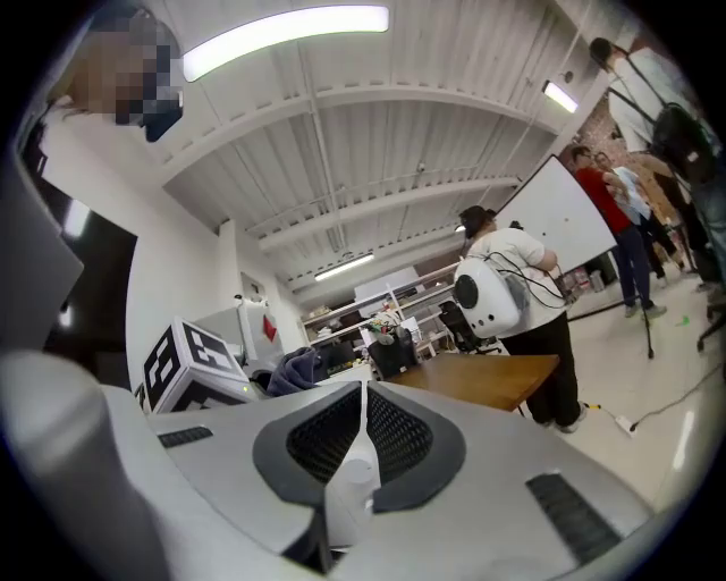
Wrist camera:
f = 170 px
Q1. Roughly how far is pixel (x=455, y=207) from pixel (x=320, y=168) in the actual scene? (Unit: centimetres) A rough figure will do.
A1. 323 cm

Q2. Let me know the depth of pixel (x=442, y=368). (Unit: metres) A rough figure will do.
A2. 1.01 m

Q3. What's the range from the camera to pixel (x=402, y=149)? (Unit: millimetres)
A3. 1777 mm

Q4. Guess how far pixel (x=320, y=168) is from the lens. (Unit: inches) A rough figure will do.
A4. 66 in

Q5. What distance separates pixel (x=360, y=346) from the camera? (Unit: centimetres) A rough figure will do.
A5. 318 cm

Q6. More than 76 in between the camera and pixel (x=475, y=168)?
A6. Yes

